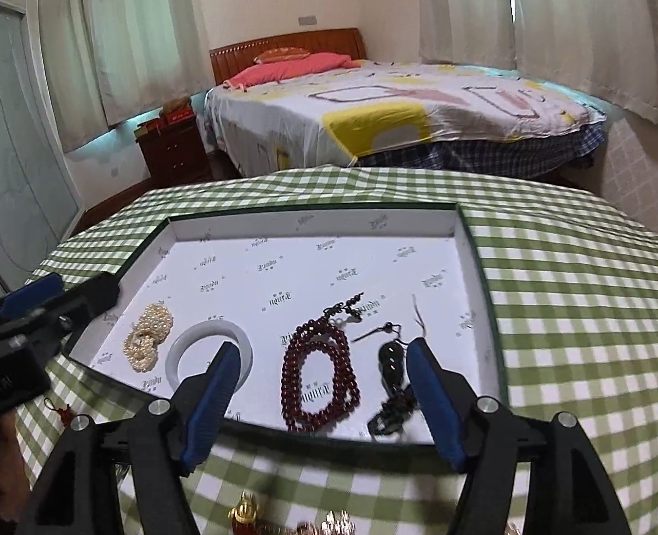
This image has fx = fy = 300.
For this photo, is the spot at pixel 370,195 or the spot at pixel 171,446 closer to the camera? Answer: The spot at pixel 171,446
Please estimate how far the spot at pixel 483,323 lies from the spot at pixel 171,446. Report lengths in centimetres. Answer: 17.9 cm
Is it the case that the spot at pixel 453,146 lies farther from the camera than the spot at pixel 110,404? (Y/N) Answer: Y
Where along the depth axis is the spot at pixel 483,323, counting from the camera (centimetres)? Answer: 17.1 cm
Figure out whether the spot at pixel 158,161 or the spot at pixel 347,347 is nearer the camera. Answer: The spot at pixel 347,347
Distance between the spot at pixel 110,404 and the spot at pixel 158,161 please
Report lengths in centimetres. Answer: 208.0 cm
